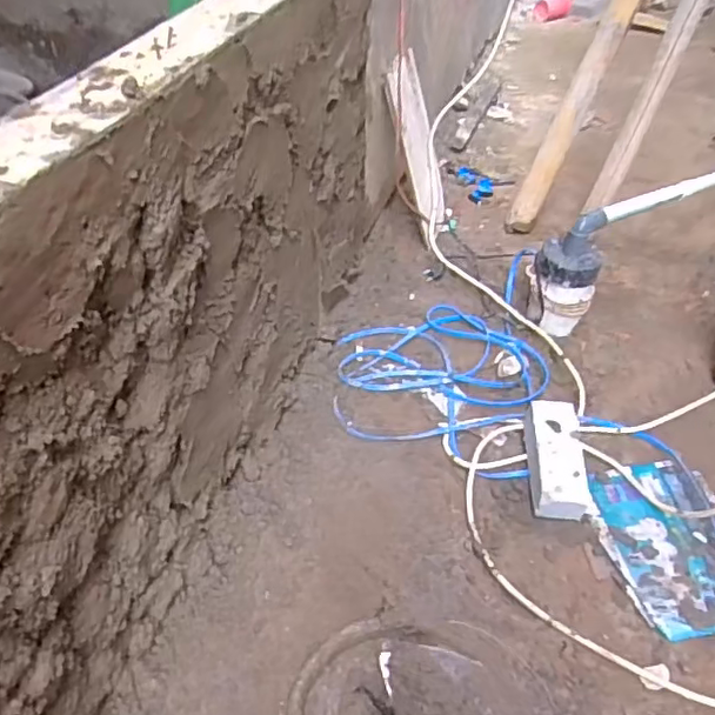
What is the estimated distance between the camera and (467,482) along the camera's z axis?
1.13m

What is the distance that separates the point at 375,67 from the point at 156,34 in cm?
73.7

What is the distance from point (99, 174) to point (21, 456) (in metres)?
0.26

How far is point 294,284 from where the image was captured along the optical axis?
1176 mm

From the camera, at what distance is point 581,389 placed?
4.262 ft

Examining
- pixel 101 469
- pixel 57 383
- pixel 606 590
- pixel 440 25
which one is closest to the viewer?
pixel 57 383

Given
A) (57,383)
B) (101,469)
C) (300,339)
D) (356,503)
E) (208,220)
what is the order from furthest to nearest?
(300,339), (356,503), (208,220), (101,469), (57,383)

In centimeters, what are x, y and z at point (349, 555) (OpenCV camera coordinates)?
(-1.1, 30.3, 102.4)

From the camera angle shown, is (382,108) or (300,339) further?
(382,108)

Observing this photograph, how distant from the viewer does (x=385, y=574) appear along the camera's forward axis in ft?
3.31

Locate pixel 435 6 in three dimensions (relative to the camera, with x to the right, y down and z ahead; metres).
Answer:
(0.199, -0.882, 1.805)

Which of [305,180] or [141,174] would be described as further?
[305,180]

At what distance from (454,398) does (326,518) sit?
383 mm

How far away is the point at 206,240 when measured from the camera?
817 mm

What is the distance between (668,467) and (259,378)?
70.6 cm

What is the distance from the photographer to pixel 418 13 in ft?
5.42

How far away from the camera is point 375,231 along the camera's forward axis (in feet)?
5.57

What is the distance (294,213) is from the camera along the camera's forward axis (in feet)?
3.64

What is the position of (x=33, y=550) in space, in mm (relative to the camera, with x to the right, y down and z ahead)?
(-307, 184, 641)

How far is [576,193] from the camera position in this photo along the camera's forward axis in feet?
6.39

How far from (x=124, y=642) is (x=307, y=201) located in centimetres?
72.5

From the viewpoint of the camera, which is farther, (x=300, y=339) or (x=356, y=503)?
(x=300, y=339)

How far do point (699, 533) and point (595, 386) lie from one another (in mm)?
361
